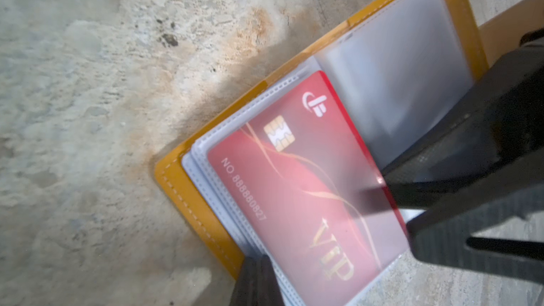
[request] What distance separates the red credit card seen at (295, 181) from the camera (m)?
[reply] The red credit card seen at (295, 181) sits about 0.09m away.
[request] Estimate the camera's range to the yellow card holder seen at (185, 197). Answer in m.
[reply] I'd say 0.09m.
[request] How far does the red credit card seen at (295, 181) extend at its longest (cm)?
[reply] It comes to about 8cm.
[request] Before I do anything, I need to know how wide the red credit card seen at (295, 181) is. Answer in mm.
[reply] About 54mm across.
